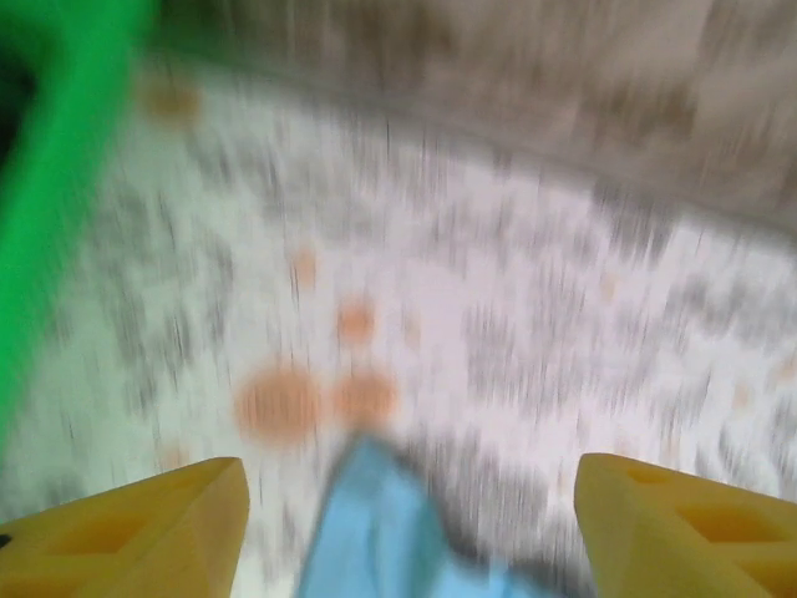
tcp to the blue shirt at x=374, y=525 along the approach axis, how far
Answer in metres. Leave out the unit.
0.095

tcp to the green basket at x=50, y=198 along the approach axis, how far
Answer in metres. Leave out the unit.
0.066

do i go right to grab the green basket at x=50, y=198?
No

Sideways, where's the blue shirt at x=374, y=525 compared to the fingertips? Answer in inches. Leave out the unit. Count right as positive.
-0.6

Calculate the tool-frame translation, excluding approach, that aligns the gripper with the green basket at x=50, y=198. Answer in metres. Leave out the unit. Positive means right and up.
[-0.103, 0.038]

